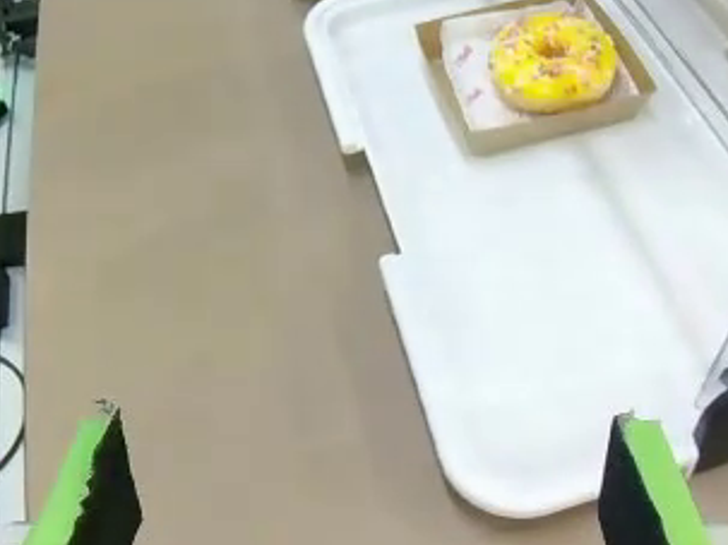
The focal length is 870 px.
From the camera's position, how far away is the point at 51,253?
599 mm

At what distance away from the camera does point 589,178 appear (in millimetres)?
568

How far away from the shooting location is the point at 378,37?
677 mm

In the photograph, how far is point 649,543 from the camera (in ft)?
0.369

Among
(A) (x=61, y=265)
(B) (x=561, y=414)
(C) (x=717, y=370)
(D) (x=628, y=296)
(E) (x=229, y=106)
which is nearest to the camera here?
(C) (x=717, y=370)

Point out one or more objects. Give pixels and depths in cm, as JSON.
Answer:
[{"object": "yellow donut", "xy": [556, 58], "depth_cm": 60.0}]

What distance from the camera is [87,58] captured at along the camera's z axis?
0.736m

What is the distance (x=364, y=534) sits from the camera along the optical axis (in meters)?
0.453

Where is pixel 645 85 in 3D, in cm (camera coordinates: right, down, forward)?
(20.1, -13.0, 58.9)

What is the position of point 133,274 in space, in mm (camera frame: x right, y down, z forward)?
(-156, 3, 579)

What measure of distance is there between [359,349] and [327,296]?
1.79 inches

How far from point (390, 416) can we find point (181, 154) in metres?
0.272

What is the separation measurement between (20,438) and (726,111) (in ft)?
1.920

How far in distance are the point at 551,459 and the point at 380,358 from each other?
121mm

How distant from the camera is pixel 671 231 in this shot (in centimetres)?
53.3

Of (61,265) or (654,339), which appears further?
(61,265)

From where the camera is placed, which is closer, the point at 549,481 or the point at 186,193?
the point at 549,481

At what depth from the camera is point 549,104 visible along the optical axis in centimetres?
59.0
